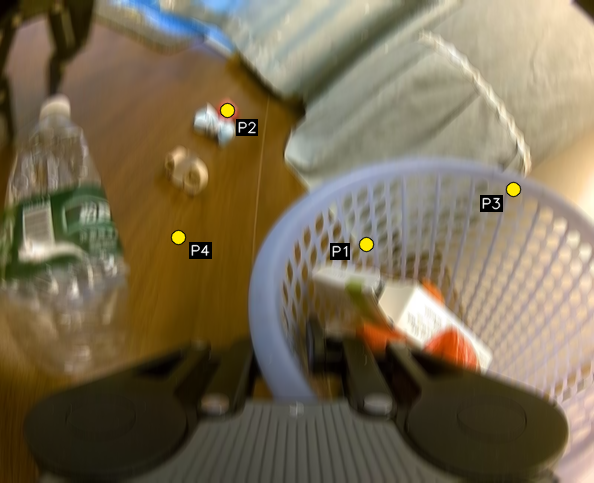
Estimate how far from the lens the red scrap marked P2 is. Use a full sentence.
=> The camera sees the red scrap marked P2 at a depth of 36.1 centimetres.
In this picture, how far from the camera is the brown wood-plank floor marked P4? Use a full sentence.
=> In this image, the depth of the brown wood-plank floor marked P4 is roughly 22.3 centimetres.
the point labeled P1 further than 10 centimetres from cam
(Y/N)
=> Y
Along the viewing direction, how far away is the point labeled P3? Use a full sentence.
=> The point labeled P3 has a depth from the camera of 15.3 centimetres.
